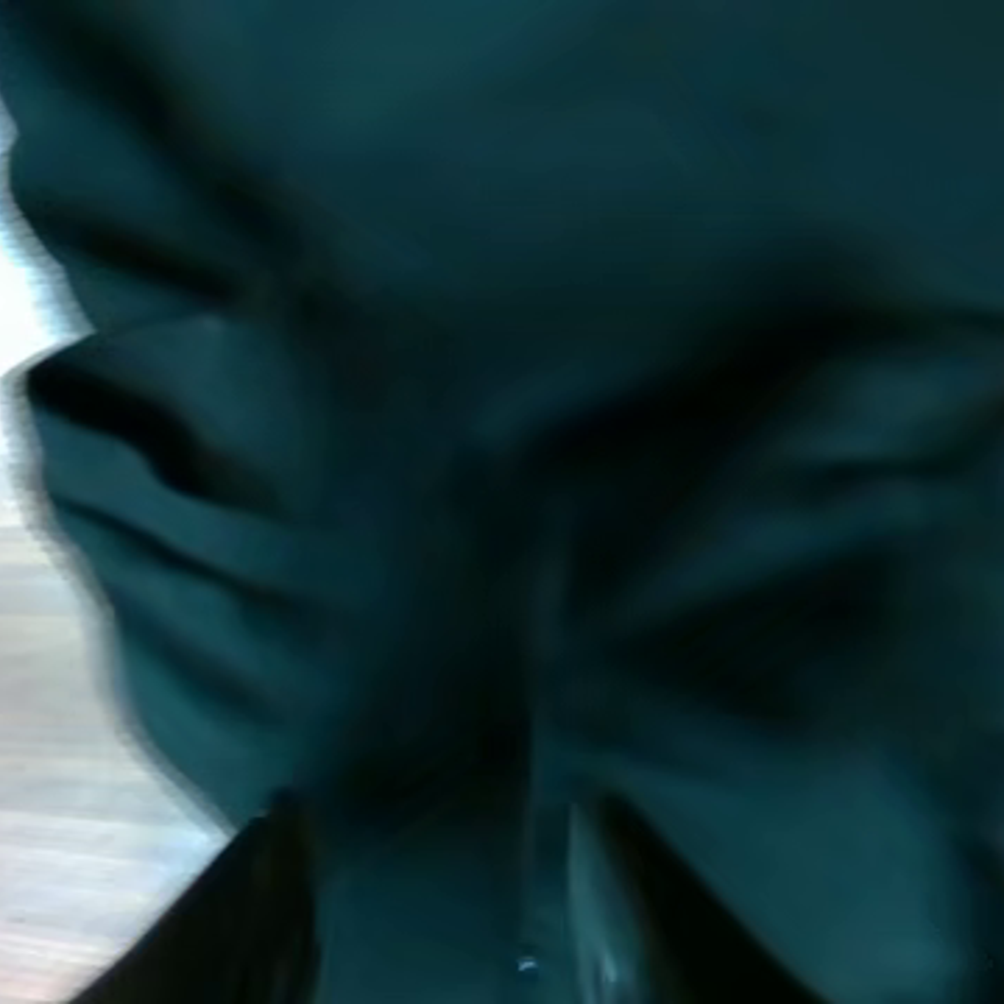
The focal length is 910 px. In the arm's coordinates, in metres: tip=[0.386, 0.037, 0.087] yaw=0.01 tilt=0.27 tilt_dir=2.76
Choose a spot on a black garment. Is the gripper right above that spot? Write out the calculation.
Black garment: pixel (556, 525)
Going straight down, the gripper lands at: (582, 529)
Error right in the image ≈ -0.005 m
Error up in the image ≈ 0.000 m
Image right, in the arm's axes = (cos(yaw), sin(yaw)) = (cos(0.01), sin(0.01)) = (1.000, 0.010)
Image up, in the arm's axes = (-sin(yaw), cos(yaw)) = (-0.010, 1.000)
Move = error right * image right + error up * image up = -0.005 * (1.000, 0.010) + 0.000 * (-0.010, 1.000) = (-0.005, 0.000) m
New position = tip + move = (0.386, 0.037) + (-0.005, 0.000) = (0.381, 0.037) m
Length of the move = sqrt((-0.005)^2 + 0.000^2) = 0.005 m
Lined up (within 0.02 m)? 0.005 < 0.02, so yes
